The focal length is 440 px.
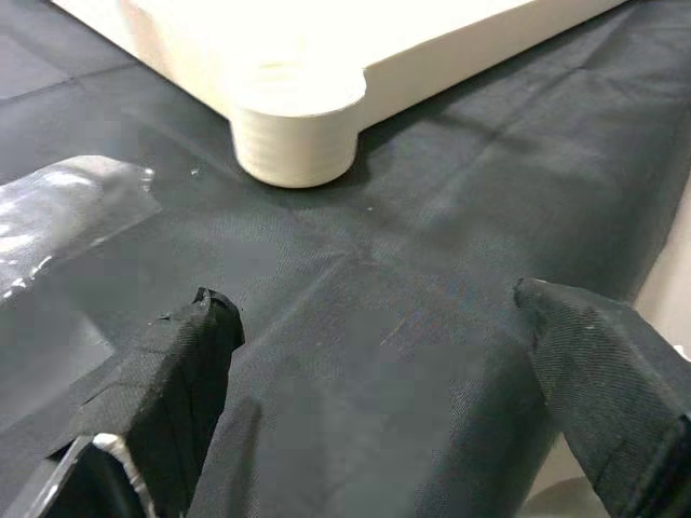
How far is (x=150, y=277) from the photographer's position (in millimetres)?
157

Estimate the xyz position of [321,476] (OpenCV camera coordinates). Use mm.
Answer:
(-7, 57, 117)

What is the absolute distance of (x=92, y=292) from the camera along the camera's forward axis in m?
0.151

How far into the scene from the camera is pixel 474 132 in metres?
0.239

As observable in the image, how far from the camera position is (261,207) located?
188 millimetres

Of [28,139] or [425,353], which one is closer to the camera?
[425,353]

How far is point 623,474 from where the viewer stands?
0.226 feet

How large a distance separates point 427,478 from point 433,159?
0.490 feet

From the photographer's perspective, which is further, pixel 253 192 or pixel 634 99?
pixel 634 99

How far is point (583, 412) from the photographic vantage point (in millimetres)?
79

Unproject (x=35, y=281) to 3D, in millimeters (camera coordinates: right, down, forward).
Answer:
(-107, 7, 152)

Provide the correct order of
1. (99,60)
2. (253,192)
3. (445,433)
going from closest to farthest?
1. (445,433)
2. (253,192)
3. (99,60)

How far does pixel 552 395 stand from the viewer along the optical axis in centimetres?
8.9

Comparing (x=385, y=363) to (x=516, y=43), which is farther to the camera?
(x=516, y=43)

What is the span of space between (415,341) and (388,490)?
48 mm

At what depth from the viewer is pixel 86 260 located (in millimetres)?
160

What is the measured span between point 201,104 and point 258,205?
0.091m

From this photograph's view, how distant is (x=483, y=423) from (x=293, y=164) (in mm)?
121

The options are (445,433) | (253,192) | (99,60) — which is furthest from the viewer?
(99,60)

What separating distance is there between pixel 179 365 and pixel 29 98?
0.230m

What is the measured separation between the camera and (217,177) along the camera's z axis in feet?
0.652

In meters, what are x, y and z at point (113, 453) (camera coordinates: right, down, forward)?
(-0.032, 0.026, 0.060)

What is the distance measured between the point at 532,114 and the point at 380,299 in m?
0.166
